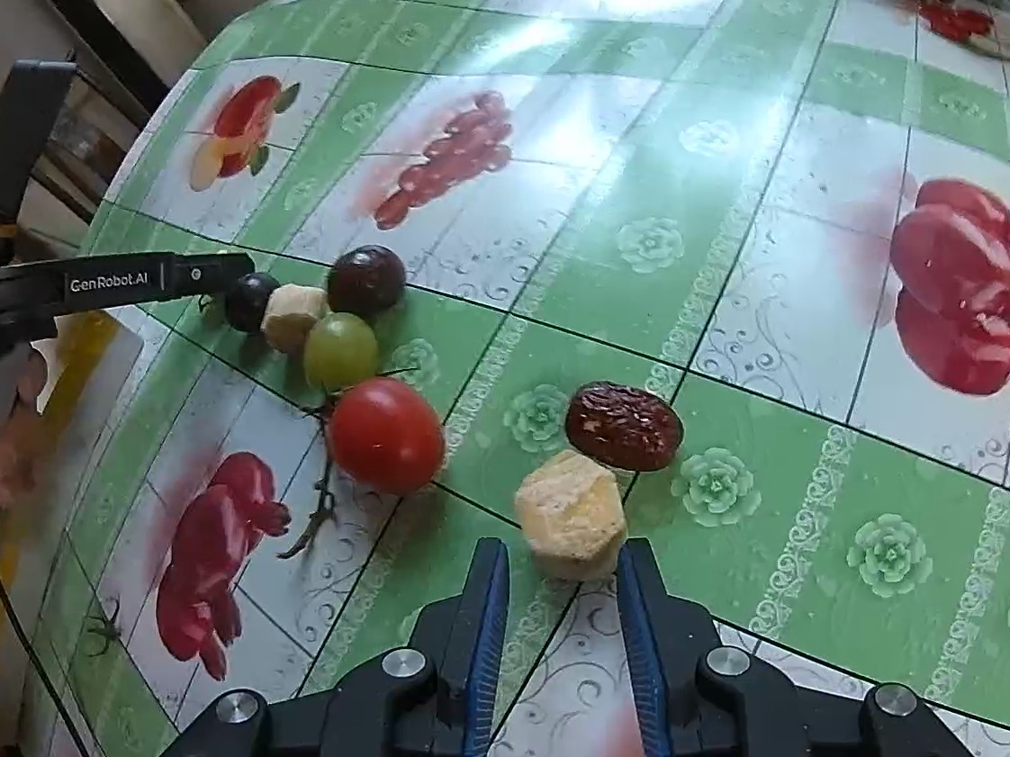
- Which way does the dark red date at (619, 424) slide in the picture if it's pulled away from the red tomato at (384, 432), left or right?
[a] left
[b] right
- [b]
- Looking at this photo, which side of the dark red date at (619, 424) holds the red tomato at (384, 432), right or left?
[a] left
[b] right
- [a]
